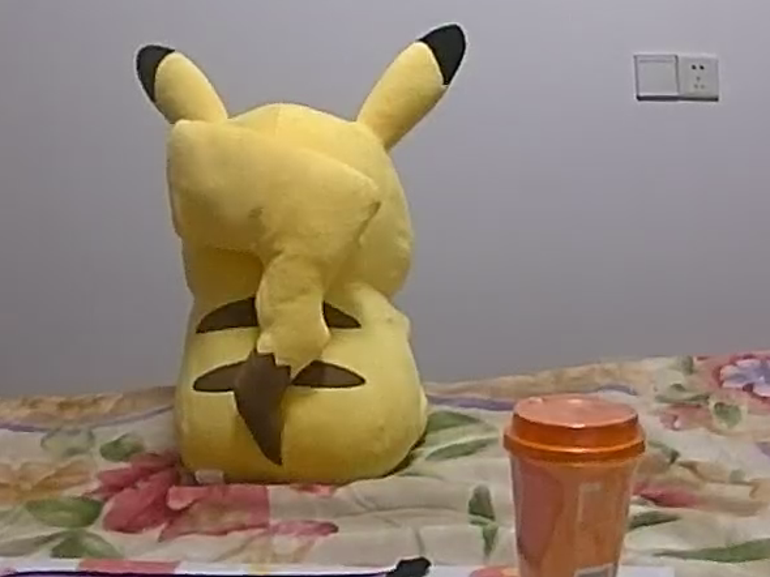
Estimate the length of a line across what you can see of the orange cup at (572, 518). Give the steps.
Real size ≈ 6.4 cm
Edge pixels: (516, 518), (627, 518)
Apparent size = 627 - 516 = 111 px
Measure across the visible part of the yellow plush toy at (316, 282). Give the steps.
Real size ≈ 35.4 cm
Edge pixels: (305, 108), (330, 481)
Apparent size = √((330 - 305)² + (481 - 108)²) = 374 px
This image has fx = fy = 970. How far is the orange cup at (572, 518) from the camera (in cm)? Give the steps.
Distance = focal length × real size / apparent size = 970 × 6.4 / 111 = 55.9 cm
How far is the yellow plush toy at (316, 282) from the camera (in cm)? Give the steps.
Distance = focal length × real size / apparent size = 970 × 35.4 / 374 = 91.8 cm
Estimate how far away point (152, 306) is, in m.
1.94
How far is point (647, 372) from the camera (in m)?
1.11
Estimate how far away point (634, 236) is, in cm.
180.6
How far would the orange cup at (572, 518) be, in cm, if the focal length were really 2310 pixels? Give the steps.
Distance = focal length × real size / apparent size = 2310 × 6.4 / 111 = 133.2 cm
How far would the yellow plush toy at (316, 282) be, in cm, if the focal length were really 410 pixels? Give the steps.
Distance = focal length × real size / apparent size = 410 × 35.4 / 374 = 38.8 cm
